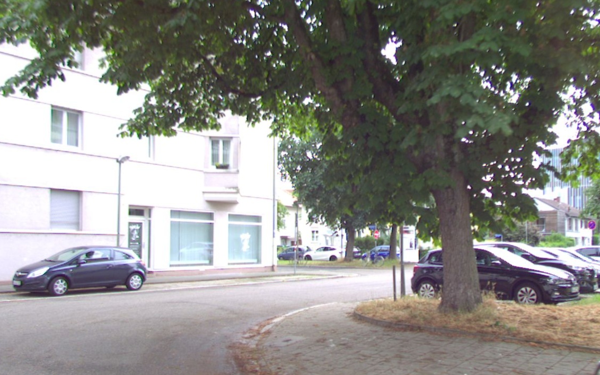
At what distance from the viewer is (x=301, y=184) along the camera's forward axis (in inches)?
1436

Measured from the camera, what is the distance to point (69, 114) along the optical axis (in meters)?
20.8

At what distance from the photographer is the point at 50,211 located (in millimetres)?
19626

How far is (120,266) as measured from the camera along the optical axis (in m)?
17.3

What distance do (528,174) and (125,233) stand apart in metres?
16.7

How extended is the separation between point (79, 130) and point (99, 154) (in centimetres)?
112

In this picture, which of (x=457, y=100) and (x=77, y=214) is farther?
(x=77, y=214)

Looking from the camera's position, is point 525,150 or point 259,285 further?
point 259,285

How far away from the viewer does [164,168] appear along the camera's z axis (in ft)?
76.9

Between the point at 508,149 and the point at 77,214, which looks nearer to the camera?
the point at 508,149

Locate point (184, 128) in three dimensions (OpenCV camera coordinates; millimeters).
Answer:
(-2771, -1359, 13004)

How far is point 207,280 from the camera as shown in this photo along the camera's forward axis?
22.5m

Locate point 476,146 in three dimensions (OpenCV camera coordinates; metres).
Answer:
(2.94, -0.66, 8.75)

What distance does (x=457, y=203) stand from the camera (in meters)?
8.93

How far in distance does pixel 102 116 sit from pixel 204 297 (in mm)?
9781

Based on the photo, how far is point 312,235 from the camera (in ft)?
218

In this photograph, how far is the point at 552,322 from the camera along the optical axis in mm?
7562

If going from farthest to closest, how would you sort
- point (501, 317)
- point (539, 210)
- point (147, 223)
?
point (147, 223) > point (539, 210) > point (501, 317)

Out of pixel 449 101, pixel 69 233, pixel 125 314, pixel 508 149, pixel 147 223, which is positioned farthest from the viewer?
pixel 147 223

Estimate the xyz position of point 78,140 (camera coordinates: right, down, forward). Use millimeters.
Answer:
(-8662, -1733, 21346)

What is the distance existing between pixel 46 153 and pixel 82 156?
1.34 meters

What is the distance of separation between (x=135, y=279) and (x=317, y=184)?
64.6 ft

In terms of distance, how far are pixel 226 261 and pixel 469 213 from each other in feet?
59.4
